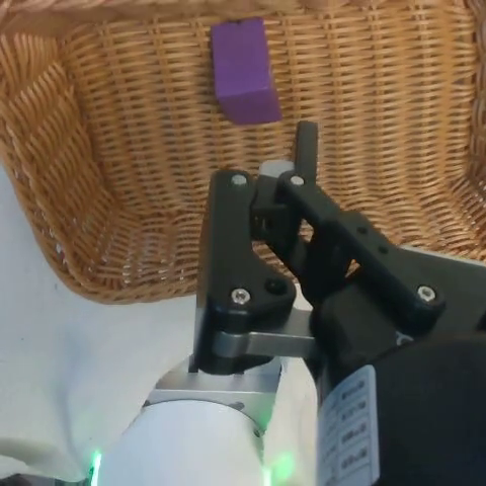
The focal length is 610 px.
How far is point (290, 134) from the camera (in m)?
0.396
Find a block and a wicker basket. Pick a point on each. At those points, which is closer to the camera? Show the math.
Block: pixel (246, 93), depth ≈ 34.4 cm
Wicker basket: pixel (430, 95), depth ≈ 39.0 cm
Comparison: 34.4 < 39.0
Closer: block
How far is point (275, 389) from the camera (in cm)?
55.4
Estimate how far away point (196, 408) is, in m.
0.540
